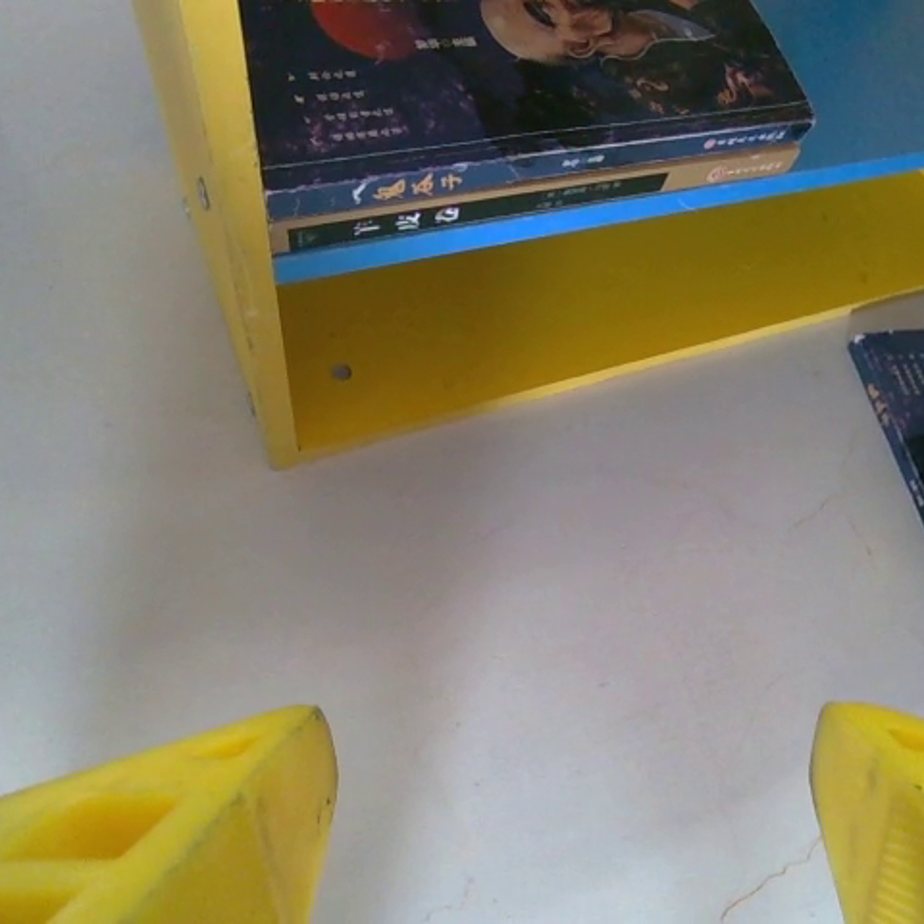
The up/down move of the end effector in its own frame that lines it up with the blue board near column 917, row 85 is 7.9 cm up.
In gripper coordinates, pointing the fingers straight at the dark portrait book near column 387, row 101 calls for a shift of 5.7 cm to the left and 7.2 cm up.
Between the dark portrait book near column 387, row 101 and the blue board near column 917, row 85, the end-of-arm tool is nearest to the dark portrait book.
